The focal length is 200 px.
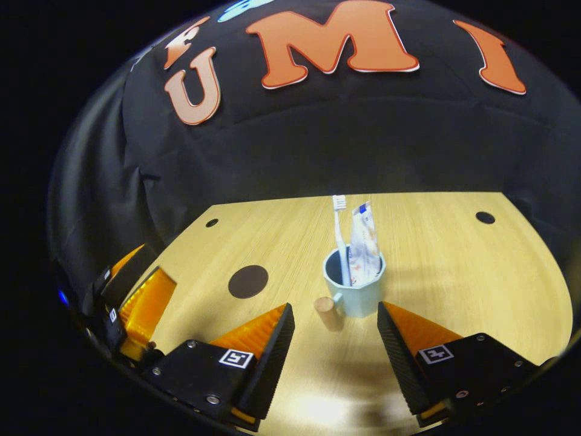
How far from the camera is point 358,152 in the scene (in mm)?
428

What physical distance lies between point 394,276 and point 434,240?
0.128 m

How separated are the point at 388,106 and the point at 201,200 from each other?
2.696ft

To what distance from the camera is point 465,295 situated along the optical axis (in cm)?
17.9

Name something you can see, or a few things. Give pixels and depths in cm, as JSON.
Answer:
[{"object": "pale wood-grain desktop", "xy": [437, 266], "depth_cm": 25.1}, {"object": "dark round coaster", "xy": [247, 281], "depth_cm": 37.9}, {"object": "cup", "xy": [359, 290], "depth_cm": 19.2}]

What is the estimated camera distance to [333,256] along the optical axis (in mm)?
247

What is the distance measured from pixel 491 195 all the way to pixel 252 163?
0.740 meters

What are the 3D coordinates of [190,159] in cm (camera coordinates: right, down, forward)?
(-40.7, -25.6, 66.2)

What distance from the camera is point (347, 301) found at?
213 millimetres

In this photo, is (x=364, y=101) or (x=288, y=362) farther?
(x=364, y=101)

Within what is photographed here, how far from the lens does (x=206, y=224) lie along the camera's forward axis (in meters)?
0.706

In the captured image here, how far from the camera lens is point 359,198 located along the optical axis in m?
0.524

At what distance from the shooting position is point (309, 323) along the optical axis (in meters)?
0.253

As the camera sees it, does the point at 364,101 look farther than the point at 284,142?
No

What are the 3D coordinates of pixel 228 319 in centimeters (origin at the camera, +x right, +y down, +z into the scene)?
(-12.5, 20.6, 30.1)

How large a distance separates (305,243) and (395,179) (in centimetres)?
29.7

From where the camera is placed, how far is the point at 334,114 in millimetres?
376

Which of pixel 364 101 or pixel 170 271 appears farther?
pixel 170 271
